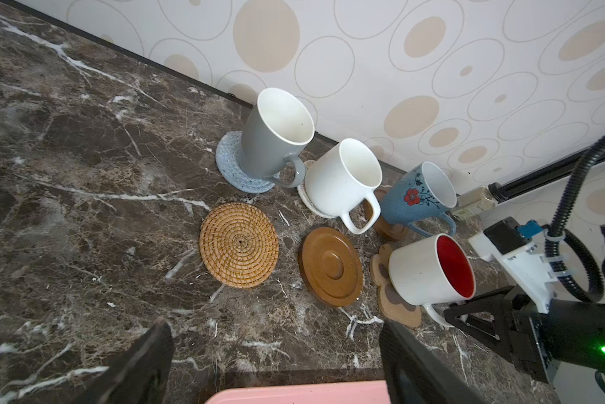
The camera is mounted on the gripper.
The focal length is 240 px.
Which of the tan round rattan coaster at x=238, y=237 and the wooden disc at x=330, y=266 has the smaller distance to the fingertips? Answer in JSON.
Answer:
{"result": "tan round rattan coaster"}
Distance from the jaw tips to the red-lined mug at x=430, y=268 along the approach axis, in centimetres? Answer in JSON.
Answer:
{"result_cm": 18.5}
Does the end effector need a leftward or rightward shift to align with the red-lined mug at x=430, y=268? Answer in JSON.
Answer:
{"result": "right"}
